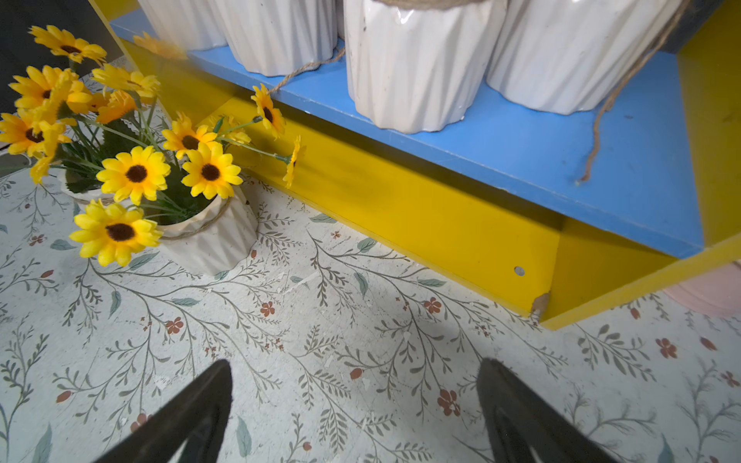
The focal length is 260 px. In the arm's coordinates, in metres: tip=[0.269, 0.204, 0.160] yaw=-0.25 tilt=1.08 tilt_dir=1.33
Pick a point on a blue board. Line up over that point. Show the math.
Blue board: pixel (513, 147)
Where the gripper would land: (361, 404)
Gap right in the picture: about 0.099 m
Gap up in the picture: about 0.126 m
Picture right, in the arm's axes = (cos(yaw), sin(yaw)) = (cos(-0.25), sin(-0.25)) = (0.969, -0.247)
Picture up, in the arm's axes = (-sin(yaw), cos(yaw)) = (0.247, 0.969)
Move = gap right * picture right + gap up * picture up = 0.099 * (0.969, -0.247) + 0.126 * (0.247, 0.969) = (0.127, 0.098) m
Goal = tip + move = (0.269, 0.204) + (0.127, 0.098) = (0.396, 0.302) m
Distance to move = sqrt(0.127^2 + 0.098^2) = 0.160 m
Lined up already (within 0.02 m)? 0.160 >= 0.02, so no
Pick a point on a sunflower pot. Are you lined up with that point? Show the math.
Sunflower pot: pixel (281, 34)
Where the gripper would land: (361, 404)
Gap right in the picture: about -0.061 m
Gap up in the picture: about 0.203 m
Picture right, in the arm's axes = (cos(yaw), sin(yaw)) = (cos(-0.25), sin(-0.25)) = (0.969, -0.247)
Picture up, in the arm's axes = (-sin(yaw), cos(yaw)) = (0.247, 0.969)
Move = gap right * picture right + gap up * picture up = -0.061 * (0.969, -0.247) + 0.203 * (0.247, 0.969) = (-0.009, 0.212) m
Goal = tip + move = (0.269, 0.204) + (-0.009, 0.212) = (0.260, 0.416) m
Distance to move = sqrt((-0.009)^2 + 0.212^2) = 0.212 m
Lined up (within 0.02 m)? 0.212 >= 0.02, so no
